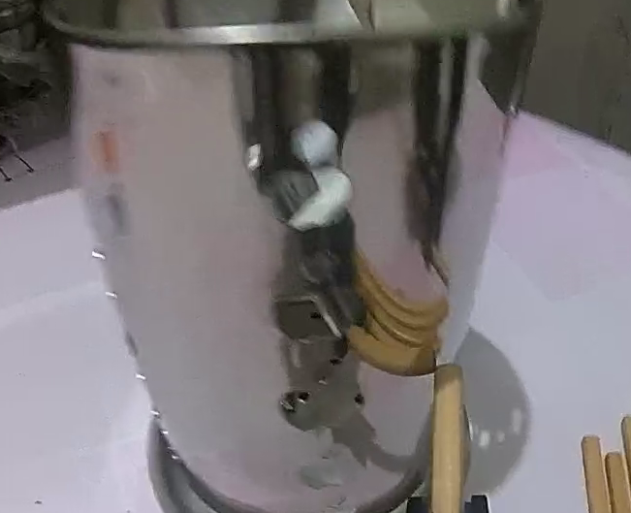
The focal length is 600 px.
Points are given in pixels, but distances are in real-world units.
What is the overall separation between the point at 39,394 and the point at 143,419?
0.06 metres

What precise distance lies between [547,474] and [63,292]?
244 mm

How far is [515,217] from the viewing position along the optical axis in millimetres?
329

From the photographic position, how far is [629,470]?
197 mm

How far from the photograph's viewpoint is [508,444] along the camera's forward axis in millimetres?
214

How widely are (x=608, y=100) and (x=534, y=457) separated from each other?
0.43 metres

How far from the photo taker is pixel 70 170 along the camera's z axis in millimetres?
360

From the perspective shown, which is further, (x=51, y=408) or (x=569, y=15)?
(x=569, y=15)

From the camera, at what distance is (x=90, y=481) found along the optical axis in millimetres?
208

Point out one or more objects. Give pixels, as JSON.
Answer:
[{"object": "steel holder", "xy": [269, 256]}]

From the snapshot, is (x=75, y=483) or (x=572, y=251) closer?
(x=75, y=483)

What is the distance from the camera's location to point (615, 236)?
318mm

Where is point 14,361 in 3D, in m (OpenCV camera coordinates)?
(-0.146, 0.042, 0.256)

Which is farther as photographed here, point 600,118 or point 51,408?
point 600,118

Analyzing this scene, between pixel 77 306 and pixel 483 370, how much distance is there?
19.7 cm

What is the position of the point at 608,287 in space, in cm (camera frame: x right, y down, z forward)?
(15.1, 1.3, 28.4)

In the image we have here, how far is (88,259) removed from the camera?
306 millimetres

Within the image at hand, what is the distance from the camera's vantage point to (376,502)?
6.96 inches
